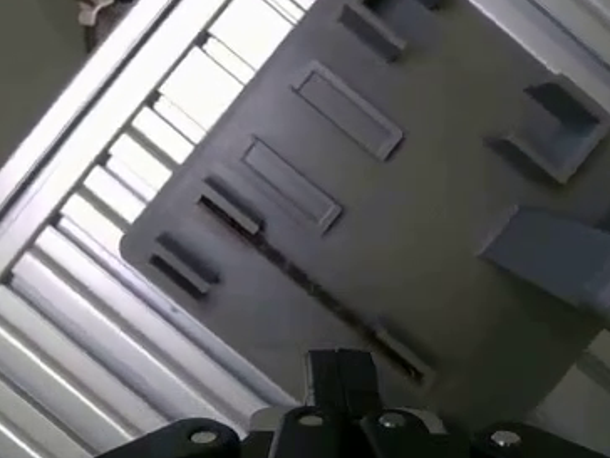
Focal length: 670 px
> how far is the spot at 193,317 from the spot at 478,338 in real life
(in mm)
144 mm
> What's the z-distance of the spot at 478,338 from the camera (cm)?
34.3 cm
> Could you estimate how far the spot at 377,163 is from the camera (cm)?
32.8 cm
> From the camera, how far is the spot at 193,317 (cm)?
33.6 cm
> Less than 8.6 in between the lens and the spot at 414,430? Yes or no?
Yes
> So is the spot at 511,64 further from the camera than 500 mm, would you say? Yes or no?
No
